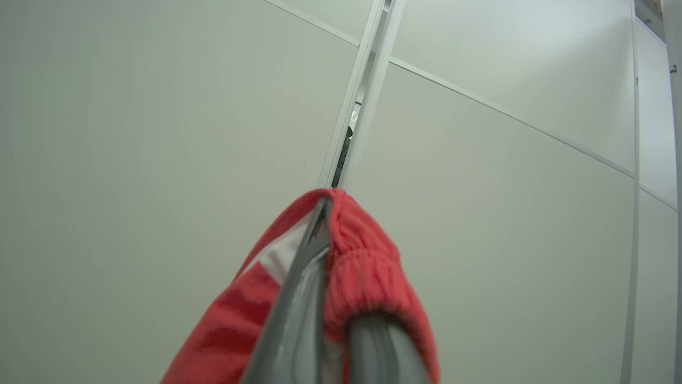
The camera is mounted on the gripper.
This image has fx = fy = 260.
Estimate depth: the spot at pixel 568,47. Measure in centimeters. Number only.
76.1
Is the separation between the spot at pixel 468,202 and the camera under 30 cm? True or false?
false
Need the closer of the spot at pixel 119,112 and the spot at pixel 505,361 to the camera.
spot at pixel 119,112
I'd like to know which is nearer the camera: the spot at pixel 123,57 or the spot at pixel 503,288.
spot at pixel 123,57
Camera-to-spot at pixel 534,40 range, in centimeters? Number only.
75.2
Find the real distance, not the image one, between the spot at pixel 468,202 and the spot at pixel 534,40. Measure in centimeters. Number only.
54.9
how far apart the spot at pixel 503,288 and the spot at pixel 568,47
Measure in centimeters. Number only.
75.4
